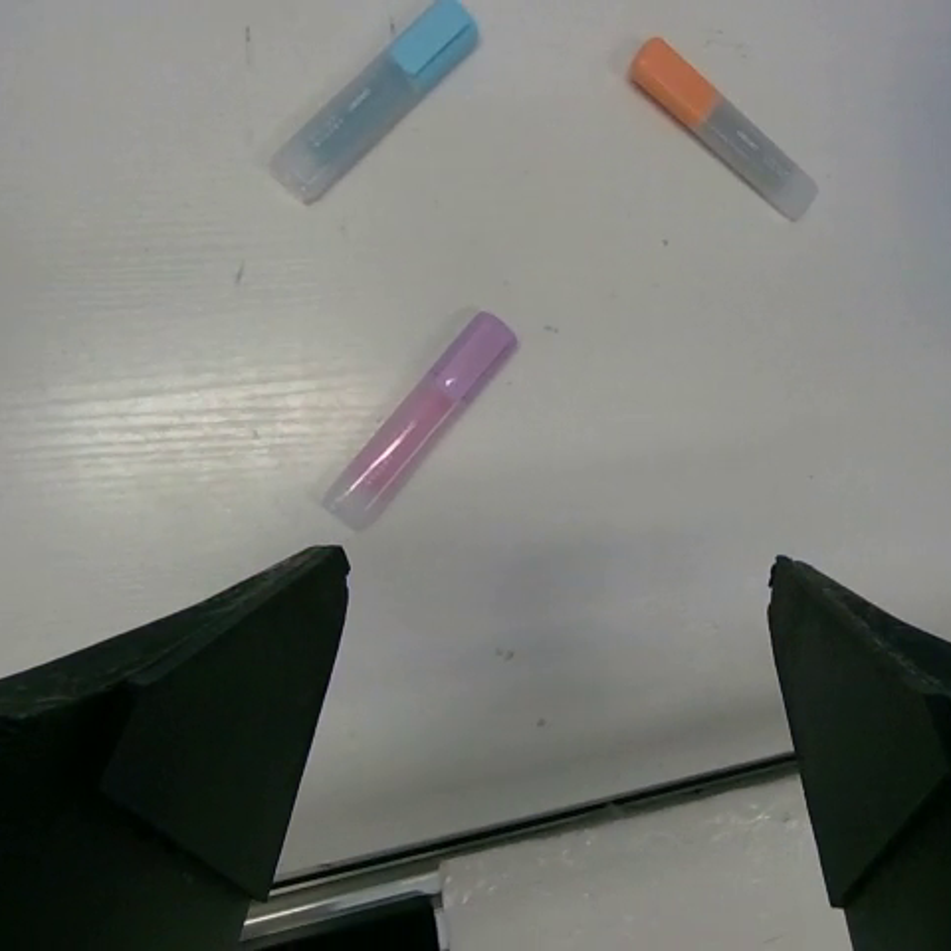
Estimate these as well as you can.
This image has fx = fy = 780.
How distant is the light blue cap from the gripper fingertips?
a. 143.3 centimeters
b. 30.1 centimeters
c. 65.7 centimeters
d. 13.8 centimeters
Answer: b
